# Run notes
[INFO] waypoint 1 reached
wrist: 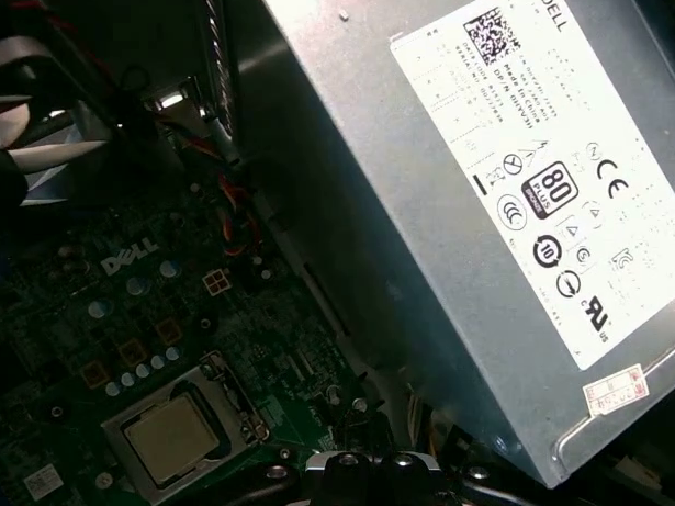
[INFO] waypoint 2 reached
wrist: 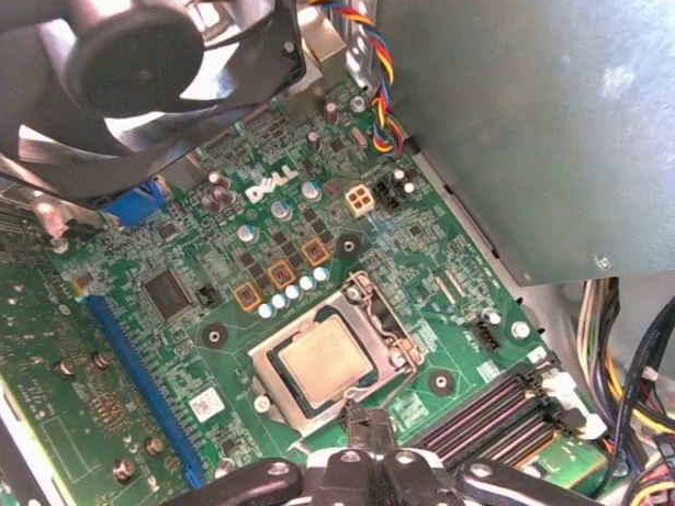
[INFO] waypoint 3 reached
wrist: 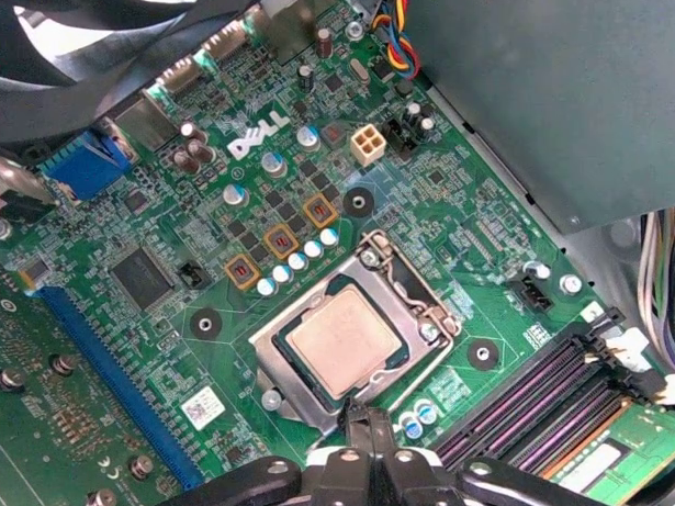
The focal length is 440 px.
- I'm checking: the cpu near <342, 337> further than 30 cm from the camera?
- nope
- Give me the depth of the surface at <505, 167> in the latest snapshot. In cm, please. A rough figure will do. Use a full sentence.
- The camera is separated from the surface at <505, 167> in the latest snapshot by 18 cm.
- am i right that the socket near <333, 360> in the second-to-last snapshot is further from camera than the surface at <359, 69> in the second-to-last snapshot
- nope
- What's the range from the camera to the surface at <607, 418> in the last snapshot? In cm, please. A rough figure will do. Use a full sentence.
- The depth of the surface at <607, 418> in the last snapshot is 15 cm.
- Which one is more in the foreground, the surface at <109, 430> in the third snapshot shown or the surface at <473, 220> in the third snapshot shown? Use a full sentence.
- Looking at the surface at <109, 430> in the third snapshot shown and the surface at <473, 220> in the third snapshot shown, what sits nearer the lens is the surface at <109, 430> in the third snapshot shown.
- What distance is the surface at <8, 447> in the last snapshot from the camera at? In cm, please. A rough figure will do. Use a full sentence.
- The distance between the lens and the surface at <8, 447> in the last snapshot is 10 cm.
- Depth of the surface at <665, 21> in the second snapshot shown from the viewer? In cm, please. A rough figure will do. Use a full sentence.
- From the lens, the surface at <665, 21> in the second snapshot shown is about 8 cm away.
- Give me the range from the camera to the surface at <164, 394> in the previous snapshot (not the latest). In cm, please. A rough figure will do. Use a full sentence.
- The scene depth at the surface at <164, 394> in the previous snapshot (not the latest) is 20 cm.
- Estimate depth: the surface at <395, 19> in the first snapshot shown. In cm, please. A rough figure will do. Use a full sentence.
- The surface at <395, 19> in the first snapshot shown is at a depth of 9 cm.
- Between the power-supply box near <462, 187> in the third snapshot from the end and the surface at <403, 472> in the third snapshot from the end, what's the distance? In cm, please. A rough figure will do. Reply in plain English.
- Straight-line distance, the power-supply box near <462, 187> in the third snapshot from the end to the surface at <403, 472> in the third snapshot from the end: 7 cm.
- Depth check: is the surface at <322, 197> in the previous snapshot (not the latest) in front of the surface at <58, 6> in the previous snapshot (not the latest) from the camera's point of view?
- nope
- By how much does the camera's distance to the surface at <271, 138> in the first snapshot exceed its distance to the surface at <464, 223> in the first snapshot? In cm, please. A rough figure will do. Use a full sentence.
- Depth-wise, the surface at <271, 138> in the first snapshot exceeds the surface at <464, 223> in the first snapshot by 6 cm.
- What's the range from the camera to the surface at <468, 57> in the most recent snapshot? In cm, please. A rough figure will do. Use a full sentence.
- The surface at <468, 57> in the most recent snapshot has a depth from the camera of 15 cm.
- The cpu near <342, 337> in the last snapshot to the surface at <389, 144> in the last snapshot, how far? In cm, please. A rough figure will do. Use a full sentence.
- A straight line from the cpu near <342, 337> in the last snapshot to the surface at <389, 144> in the last snapshot would be 8 cm long.
